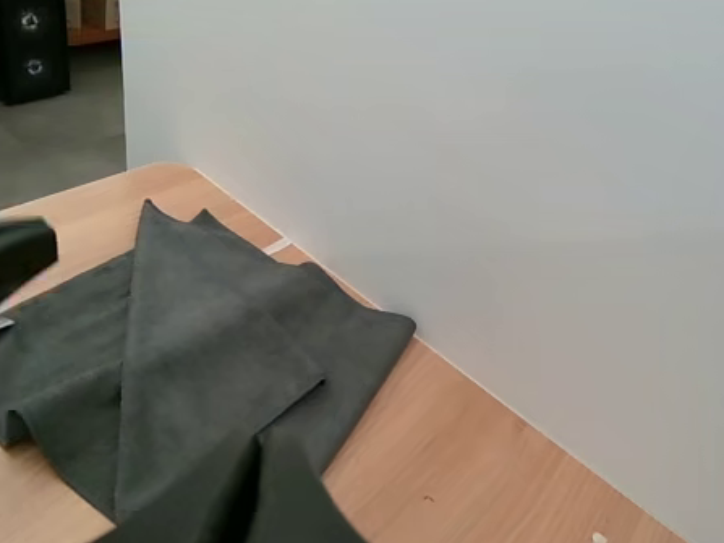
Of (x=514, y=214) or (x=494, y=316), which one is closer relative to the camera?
(x=514, y=214)

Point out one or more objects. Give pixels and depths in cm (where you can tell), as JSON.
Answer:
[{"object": "towel", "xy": [219, 336], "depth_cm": 60.3}, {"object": "single wedge", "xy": [259, 453]}]

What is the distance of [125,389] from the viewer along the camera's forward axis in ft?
1.696

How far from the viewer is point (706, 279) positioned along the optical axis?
0.460 m

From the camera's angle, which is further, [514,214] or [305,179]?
[305,179]

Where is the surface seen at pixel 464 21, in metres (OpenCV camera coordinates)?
(0.080, -0.195, 0.496)

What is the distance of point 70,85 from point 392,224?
6.568ft

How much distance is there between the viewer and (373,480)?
0.533 metres

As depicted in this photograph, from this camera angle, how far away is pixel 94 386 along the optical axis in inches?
20.16

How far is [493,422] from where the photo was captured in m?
0.614

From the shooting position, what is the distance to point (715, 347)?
0.475 meters

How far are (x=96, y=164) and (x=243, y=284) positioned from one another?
58.92 inches

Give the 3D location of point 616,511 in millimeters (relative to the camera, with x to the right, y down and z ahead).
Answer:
(230, 217, 567)

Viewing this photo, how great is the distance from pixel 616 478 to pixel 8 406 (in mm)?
537

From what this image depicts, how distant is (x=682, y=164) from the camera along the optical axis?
1.439 feet

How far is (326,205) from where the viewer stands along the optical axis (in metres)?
0.688

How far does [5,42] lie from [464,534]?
2.085 meters

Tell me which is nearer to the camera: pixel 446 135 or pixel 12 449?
pixel 12 449
